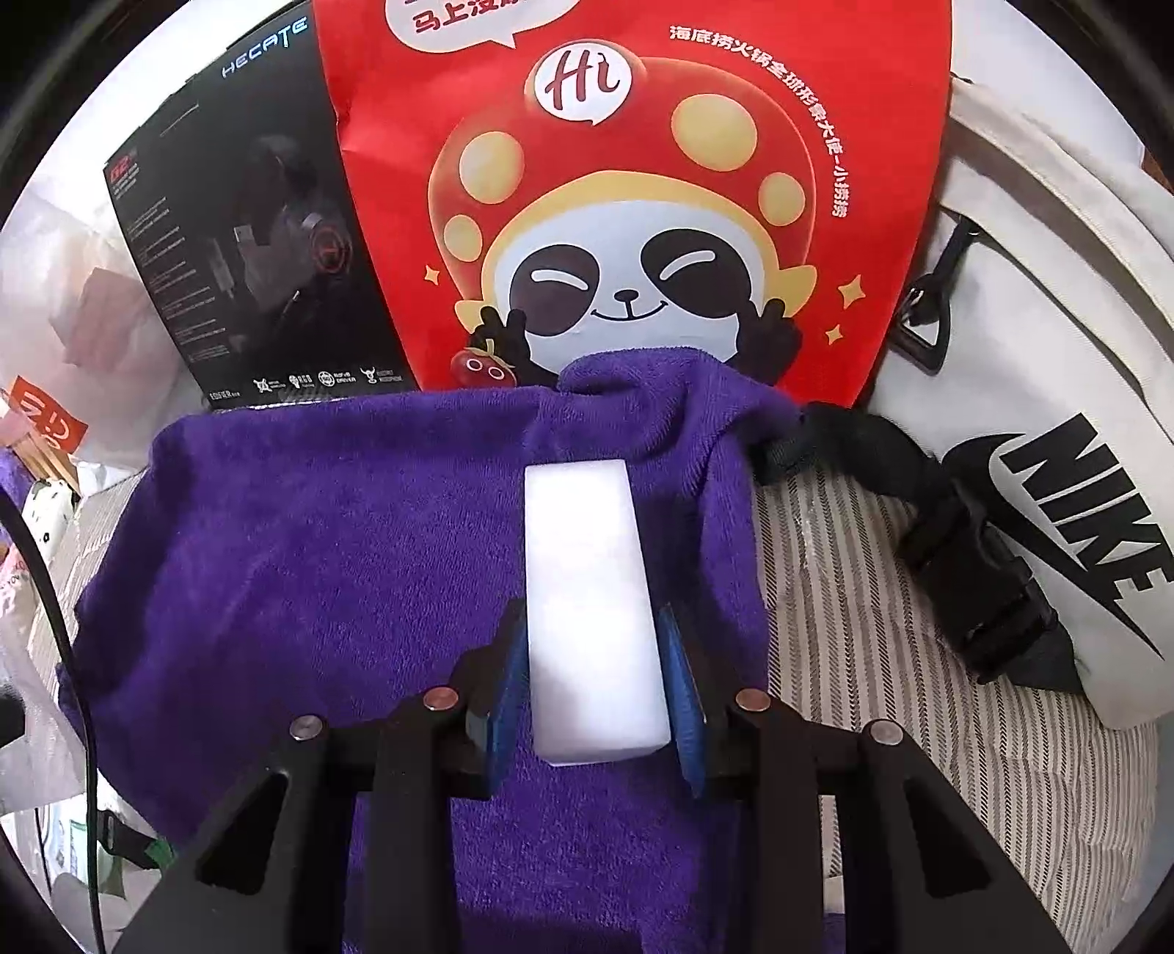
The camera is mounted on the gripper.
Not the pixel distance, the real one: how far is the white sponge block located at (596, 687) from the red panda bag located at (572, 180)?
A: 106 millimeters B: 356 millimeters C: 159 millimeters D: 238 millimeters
C
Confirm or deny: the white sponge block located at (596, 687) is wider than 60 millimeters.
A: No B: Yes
A
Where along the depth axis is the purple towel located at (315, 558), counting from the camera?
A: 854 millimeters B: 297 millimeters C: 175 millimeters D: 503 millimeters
C
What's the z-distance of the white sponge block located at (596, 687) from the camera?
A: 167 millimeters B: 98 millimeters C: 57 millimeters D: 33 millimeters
B
